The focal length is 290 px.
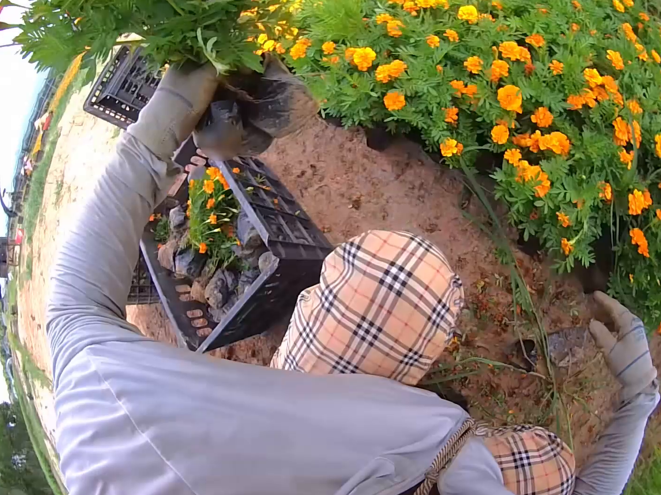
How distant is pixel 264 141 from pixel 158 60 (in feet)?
0.571

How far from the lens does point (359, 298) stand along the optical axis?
283 millimetres

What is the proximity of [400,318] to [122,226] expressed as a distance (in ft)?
0.889

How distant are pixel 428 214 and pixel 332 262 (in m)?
0.384

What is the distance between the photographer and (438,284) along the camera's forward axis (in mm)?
264

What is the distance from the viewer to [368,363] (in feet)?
0.961

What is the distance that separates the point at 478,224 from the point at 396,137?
293 mm

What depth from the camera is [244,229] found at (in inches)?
24.28

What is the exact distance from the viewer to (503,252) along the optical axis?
0.556 m

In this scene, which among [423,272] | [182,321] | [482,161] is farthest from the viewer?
[182,321]

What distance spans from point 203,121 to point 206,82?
0.043m

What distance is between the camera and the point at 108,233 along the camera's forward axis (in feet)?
0.643

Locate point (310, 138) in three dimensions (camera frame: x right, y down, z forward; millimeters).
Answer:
(-57, -323, 811)

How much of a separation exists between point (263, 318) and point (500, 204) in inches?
24.89

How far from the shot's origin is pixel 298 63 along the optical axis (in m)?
0.542

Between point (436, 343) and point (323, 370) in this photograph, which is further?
point (323, 370)

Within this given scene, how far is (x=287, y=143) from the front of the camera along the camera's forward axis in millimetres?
852

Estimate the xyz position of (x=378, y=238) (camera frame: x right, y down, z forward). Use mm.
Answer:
(50, -9, 296)

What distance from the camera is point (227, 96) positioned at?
0.228 m

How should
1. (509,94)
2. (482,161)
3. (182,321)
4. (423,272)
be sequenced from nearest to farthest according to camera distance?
(423,272)
(509,94)
(482,161)
(182,321)

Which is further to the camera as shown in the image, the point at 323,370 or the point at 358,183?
the point at 358,183

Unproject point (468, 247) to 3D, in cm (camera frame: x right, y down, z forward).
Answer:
(30.8, -0.1, 59.7)
